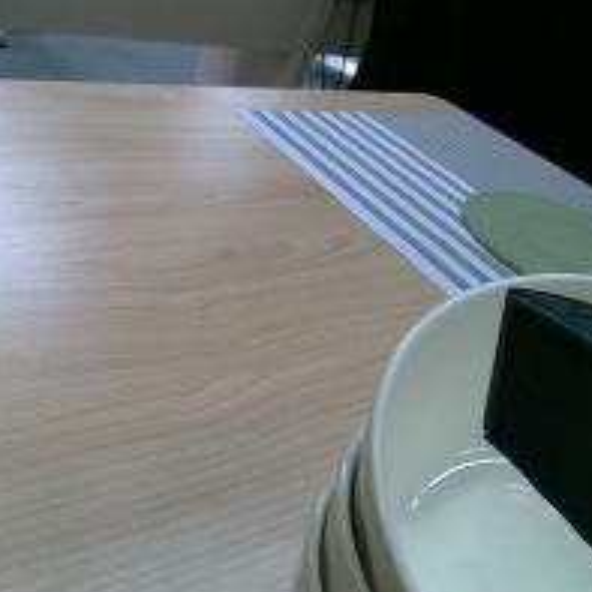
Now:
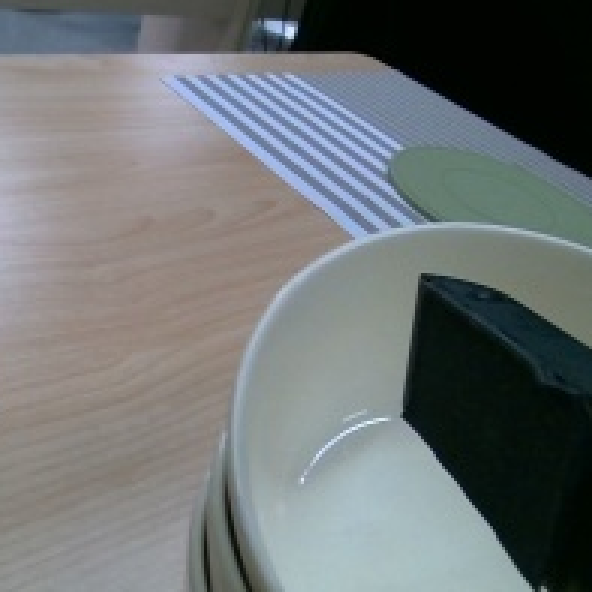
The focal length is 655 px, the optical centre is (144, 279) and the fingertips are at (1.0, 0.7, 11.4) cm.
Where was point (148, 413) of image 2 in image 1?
[235, 438]
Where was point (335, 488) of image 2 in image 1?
[441, 525]
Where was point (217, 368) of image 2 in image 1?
[301, 399]
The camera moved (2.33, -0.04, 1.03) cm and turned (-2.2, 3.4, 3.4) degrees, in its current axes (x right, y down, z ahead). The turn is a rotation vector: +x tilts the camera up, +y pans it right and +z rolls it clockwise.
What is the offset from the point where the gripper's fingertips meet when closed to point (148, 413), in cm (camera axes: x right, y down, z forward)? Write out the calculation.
Same point in image 1: (235, 438)
Lens distortion: small
Without the rotation = (235, 438) rotated by (2.2, -3.4, -3.4) degrees = (203, 406)
Shift in x = 203 - 148 = 55 px
Pixels from centre = 203 - 144 = 59 px
Depth = (focal length × move right - pixels from centre × move ahead) / shift = (655 × 2.33 - 59 × 1.03) / 55 = (1526.15 - 60.77) / 55 = 1465.38 / 55 = 26.6 cm
Right of the camera = (x - centre x) × depth / focal length = (148 - 144) × 26.6 / 655 = 0.2 cm
Down from the camera = (y - centre y) × depth / focal length = (413 - 279) × 26.6 / 655 = 5.4 cm
Offset = (right, down, depth) - fingertips = (0.2, 5.4, 26.6) - (1.0, 0.7, 11.4) = (-0.8, 4.7, 15.2) cm
If I closed now, would that point be between the fingertips? no
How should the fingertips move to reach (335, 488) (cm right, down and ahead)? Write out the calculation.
Same point in image 1: (441, 525)
Lens distortion: small
Without the rotation = (441, 525) rotated by (2.2, -3.4, -3.4) degrees = (405, 475)
Shift in x = 405 - 335 = 70 px
Pixels from centre = 405 - 144 = 261 px
Depth = (focal length × move right - pixels from centre × move ahead) / shift = (655 × 2.33 - 261 × 1.03) / 70 = (1526.15 - 268.83) / 70 = 1257.32 / 70 = 18.0 cm
Right of the camera = (x - centre x) × depth / focal length = (335 - 144) × 18.0 / 655 = 5.2 cm
Down from the camera = (y - centre y) × depth / focal length = (488 - 279) × 18.0 / 655 = 5.7 cm
Offset = (right, down, depth) - fingertips = (5.2, 5.7, 18.0) - (1.0, 0.7, 11.4) = (4.2, 5.0, 6.6) cm
If I closed now, would that point be between the fingertips? no
